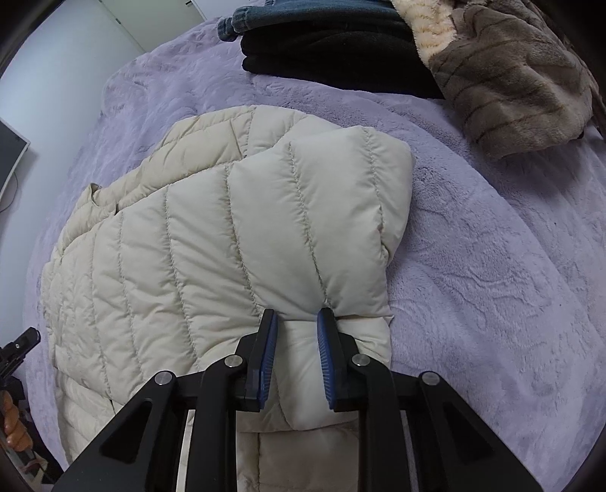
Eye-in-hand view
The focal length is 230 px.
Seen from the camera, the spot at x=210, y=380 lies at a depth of 0.063m.
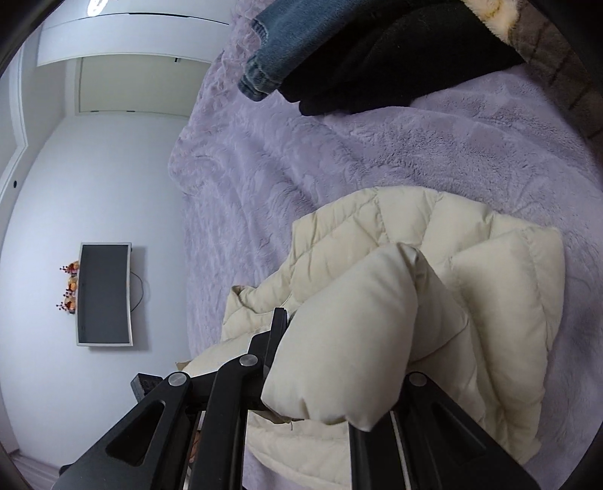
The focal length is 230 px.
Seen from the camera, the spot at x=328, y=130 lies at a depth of 0.220m.
